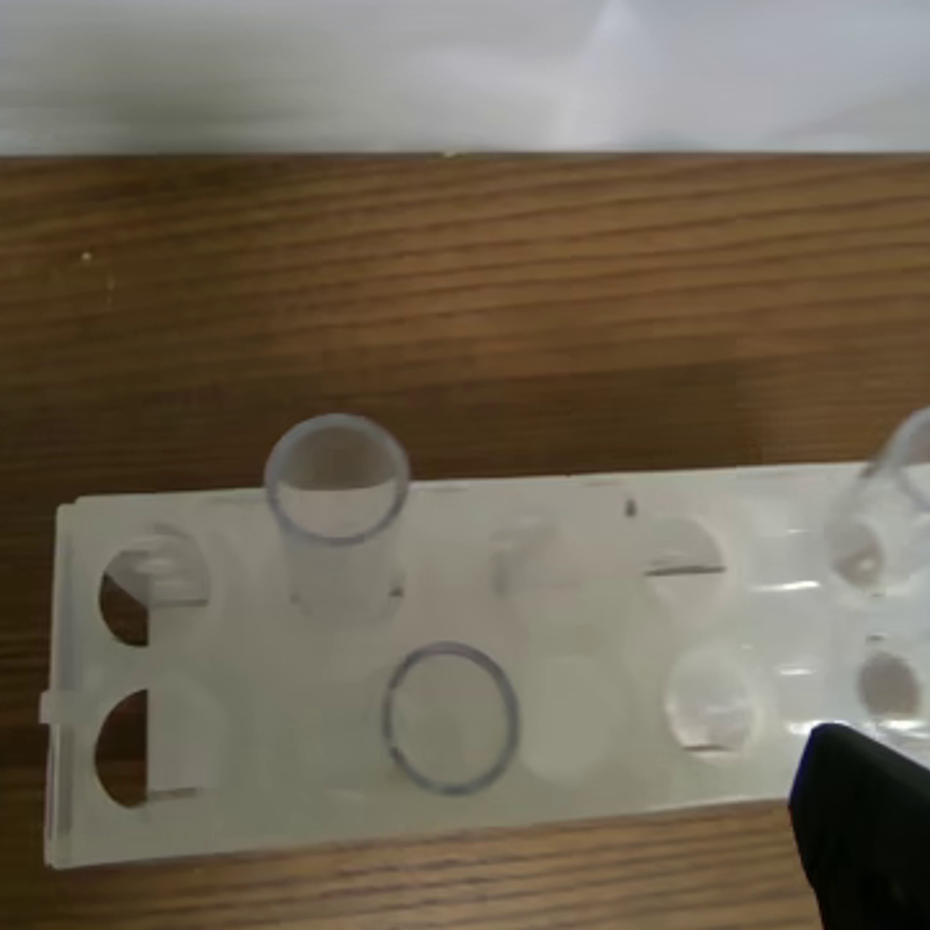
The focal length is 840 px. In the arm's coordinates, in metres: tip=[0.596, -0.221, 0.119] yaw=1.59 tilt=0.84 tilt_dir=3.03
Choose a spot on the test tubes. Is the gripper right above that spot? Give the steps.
Test tubes: at (450, 716)
Spot straight below the gripper: (362, 778)
Error right in the image ≈ 0.013 m
Error up in the image ≈ 0.010 m
Image right, in the arm's axes = (cos(yaw), sin(yaw)) = (cos(1.59), sin(1.59)) = (-0.019, 1.000)
Image up, in the arm's axes = (-sin(yaw), cos(yaw)) = (-1.000, -0.019)
Move = error right · image right + error up · image up = 0.013 · (-0.019, 1.000) + 0.010 · (-1.000, -0.019) = (-0.010, 0.013) m
Target = tip + move = (0.596, -0.221) + (-0.010, 0.013) = (0.586, -0.208) m
Distance to move = √((-0.010)² + 0.013²) = 0.016 m
Lined up (within 0.02 m)? 0.016 < 0.02, so yes
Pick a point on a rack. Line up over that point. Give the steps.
Rack: at (608, 644)
Spot straight below the gripper: (362, 778)
Error right in the image ≈ 0.039 m
Error up in the image ≈ 0.022 m
Image right, in the arm's axes = (cos(yaw), sin(yaw)) = (cos(1.59), sin(1.59)) = (-0.019, 1.000)
Image up, in the arm's axes = (-sin(yaw), cos(yaw)) = (-1.000, -0.019)
Move = error right · image right + error up · image up = 0.039 · (-0.019, 1.000) + 0.022 · (-1.000, -0.019) = (-0.023, 0.039) m
Target = tip + move = (0.596, -0.221) + (-0.023, 0.039) = (0.573, -0.182) m
Distance to move = √((-0.023)² + 0.039²) = 0.045 m
Lined up already (within 0.02 m)? 0.045 ≥ 0.02, so no
